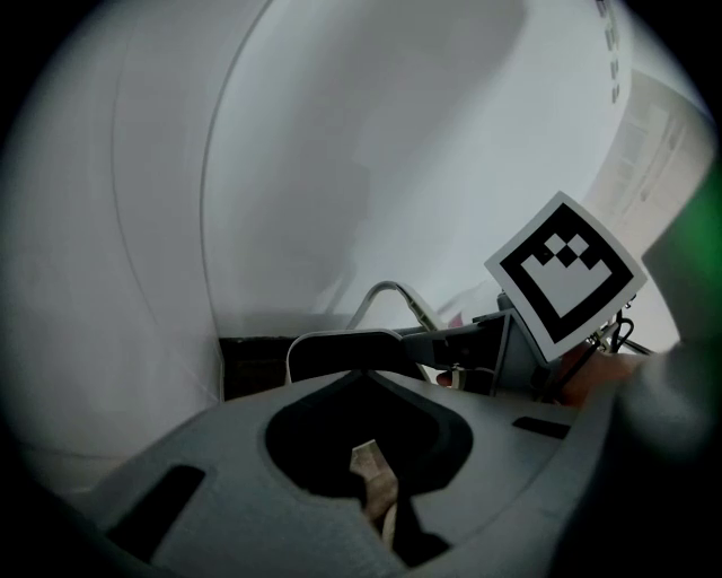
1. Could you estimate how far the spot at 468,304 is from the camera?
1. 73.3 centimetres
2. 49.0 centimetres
2.
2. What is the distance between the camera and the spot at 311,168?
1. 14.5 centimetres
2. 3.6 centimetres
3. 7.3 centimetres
1.
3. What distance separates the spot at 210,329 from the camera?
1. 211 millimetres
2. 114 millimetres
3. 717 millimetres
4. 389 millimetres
1.
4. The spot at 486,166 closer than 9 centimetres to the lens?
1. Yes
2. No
2.
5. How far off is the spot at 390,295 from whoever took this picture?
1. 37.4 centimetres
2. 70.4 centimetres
1.
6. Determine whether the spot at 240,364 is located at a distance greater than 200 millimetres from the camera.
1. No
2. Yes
2.
